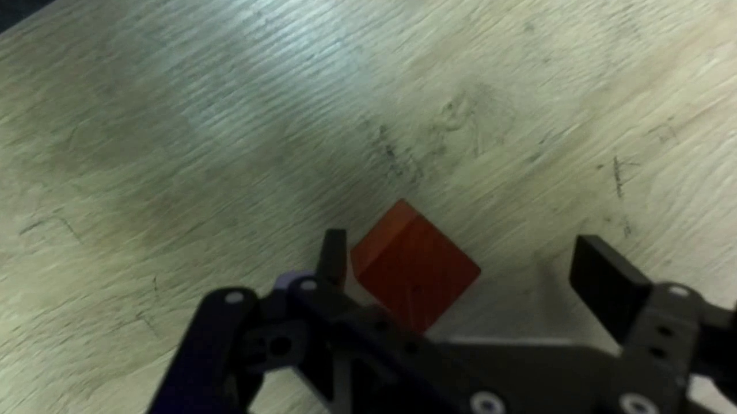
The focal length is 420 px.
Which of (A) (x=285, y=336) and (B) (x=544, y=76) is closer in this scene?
(A) (x=285, y=336)

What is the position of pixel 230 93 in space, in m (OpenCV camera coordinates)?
(-0.063, -0.052, 0.189)

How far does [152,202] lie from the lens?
0.634ft

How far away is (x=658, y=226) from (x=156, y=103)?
0.840 feet

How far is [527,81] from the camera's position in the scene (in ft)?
0.668

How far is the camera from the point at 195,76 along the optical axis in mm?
186

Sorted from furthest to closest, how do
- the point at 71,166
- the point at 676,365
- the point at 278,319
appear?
1. the point at 71,166
2. the point at 278,319
3. the point at 676,365

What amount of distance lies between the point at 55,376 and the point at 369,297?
0.507ft

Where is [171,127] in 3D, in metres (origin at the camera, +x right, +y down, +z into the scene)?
(-0.089, -0.036, 0.189)

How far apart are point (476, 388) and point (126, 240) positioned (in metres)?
0.179

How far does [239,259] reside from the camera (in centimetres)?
20.2

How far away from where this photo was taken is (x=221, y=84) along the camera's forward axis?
18.8 cm

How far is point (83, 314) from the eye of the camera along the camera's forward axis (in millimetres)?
199

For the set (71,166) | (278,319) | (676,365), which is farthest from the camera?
(71,166)

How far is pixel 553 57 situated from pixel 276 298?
0.564 ft

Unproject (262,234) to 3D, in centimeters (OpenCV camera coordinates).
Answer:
(-5.2, 1.2, 20.1)

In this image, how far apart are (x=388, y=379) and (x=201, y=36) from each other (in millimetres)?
168

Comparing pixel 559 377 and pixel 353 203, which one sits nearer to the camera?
pixel 559 377

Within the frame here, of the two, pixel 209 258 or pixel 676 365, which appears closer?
pixel 676 365

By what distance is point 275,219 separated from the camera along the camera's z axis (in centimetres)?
20.1

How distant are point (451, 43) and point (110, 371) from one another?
0.226 m

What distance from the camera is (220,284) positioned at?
0.667ft

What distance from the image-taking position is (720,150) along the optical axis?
0.724 feet
